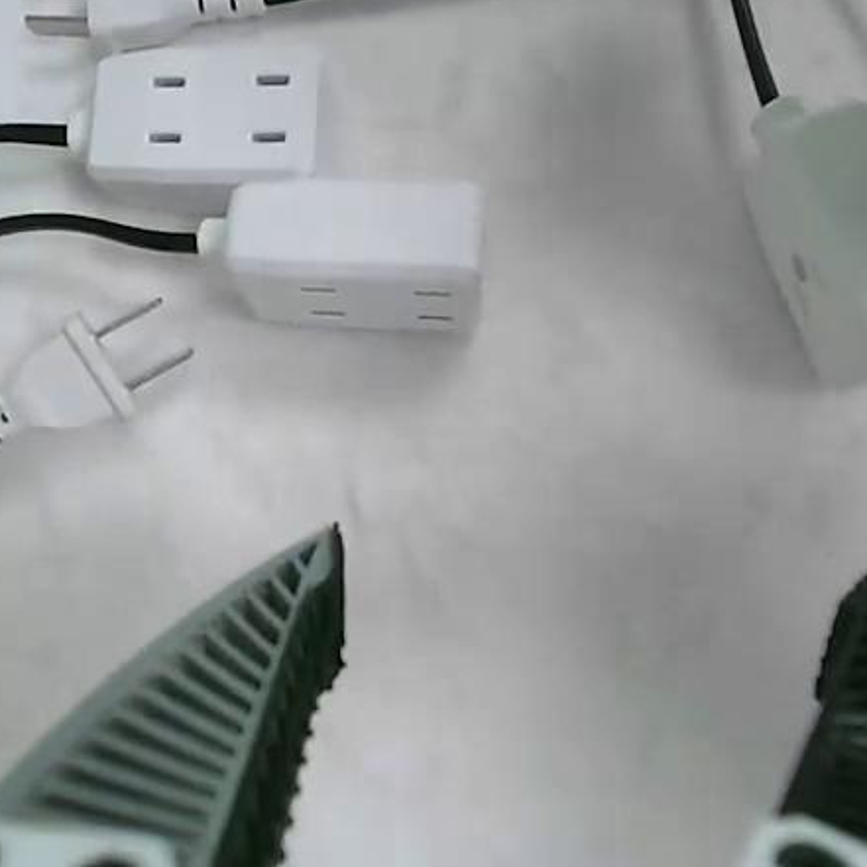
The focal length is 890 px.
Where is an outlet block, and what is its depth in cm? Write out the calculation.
Position in the image: (350, 250)
Opposite edges: (217, 250), (478, 258)
Span in pixels = √((478 - 217)² + (258 - 250)²) = 261 px
Physical span ≈ 4.6 cm
Depth = focal length × physical span / span in pixels = 890 × 4.6 / 261 = 15.7 cm
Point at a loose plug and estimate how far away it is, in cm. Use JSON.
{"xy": [83, 372], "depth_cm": 17.1}
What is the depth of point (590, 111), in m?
0.178
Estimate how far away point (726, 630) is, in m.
0.167
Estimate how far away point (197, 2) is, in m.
0.185
